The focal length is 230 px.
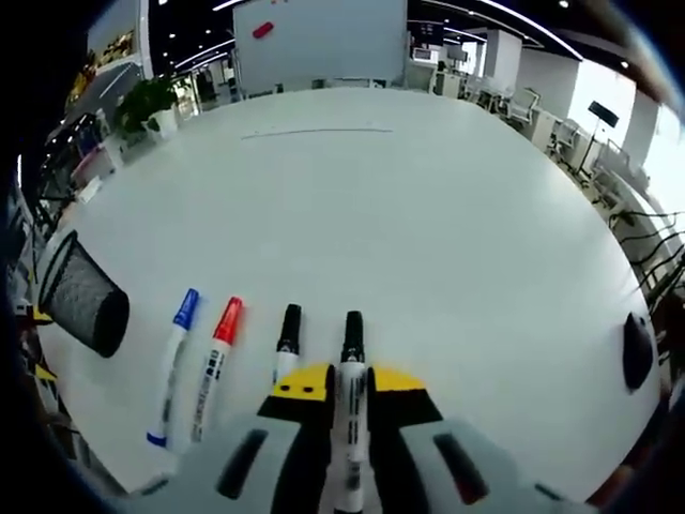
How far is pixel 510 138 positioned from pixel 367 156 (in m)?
0.433

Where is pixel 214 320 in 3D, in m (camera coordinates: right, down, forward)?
(-0.103, 0.047, 0.139)

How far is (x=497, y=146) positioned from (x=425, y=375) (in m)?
0.460

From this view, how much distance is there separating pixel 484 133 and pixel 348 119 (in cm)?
31.3

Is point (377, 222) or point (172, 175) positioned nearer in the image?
point (377, 222)

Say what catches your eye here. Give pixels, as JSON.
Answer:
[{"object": "black mesh pen holder", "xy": [80, 304]}]

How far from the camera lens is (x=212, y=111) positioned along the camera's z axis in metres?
0.684

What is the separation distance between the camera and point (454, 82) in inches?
138.80

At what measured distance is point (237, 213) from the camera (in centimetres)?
21.3

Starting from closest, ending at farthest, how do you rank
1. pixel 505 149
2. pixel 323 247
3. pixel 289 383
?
pixel 289 383
pixel 323 247
pixel 505 149

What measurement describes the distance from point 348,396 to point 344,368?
16mm

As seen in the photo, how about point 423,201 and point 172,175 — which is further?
point 172,175

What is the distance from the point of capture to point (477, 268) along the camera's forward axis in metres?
0.167

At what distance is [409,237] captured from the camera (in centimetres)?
18.9

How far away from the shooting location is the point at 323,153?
291 millimetres

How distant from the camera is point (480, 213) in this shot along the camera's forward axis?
8.34 inches

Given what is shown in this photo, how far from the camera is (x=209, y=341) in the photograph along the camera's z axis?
129 millimetres

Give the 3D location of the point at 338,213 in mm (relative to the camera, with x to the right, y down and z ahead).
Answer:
(-14, -41, 208)
